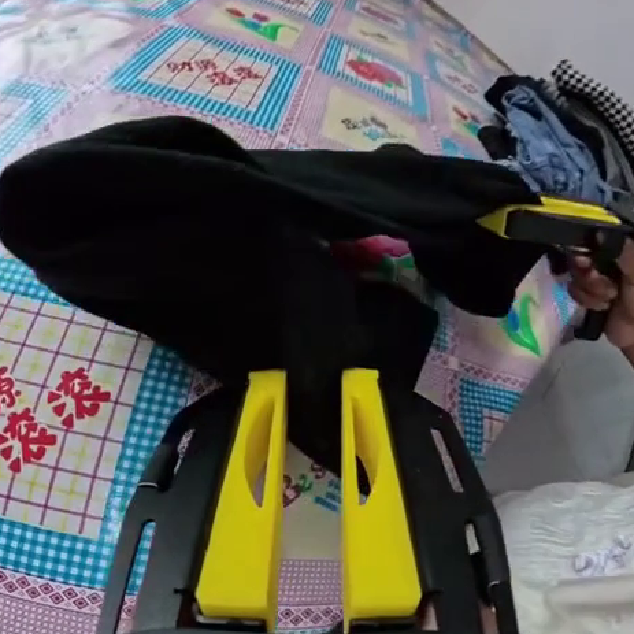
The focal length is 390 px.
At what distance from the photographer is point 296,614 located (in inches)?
11.27

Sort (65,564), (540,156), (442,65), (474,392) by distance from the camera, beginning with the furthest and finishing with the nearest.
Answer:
1. (442,65)
2. (540,156)
3. (474,392)
4. (65,564)

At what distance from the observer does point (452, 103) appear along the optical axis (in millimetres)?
923

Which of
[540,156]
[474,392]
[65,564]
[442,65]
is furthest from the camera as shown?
[442,65]

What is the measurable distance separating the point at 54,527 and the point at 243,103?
60.8cm

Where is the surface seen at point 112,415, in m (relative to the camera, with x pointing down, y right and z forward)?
(0.080, -0.178, 0.300)

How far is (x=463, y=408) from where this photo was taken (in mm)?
484

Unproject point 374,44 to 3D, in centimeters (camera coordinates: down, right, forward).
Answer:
(-74.2, 15.0, 91.1)

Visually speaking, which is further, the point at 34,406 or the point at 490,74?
the point at 490,74

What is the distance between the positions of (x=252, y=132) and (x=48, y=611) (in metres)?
0.613

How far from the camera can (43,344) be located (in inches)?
11.79

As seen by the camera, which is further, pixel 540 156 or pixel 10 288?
pixel 540 156

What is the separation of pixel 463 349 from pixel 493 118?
0.869 metres

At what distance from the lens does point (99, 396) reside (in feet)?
0.991

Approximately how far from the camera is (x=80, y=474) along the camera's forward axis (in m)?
0.267

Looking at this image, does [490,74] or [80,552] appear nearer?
[80,552]

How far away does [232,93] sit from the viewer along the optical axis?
1.856 feet

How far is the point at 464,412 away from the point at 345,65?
75.7 centimetres

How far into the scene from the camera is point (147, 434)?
30.5 centimetres

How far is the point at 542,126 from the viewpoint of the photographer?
793 millimetres

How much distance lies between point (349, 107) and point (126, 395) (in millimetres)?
633

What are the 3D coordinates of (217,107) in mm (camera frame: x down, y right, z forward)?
(-321, -148, 537)

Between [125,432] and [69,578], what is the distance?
0.135 m
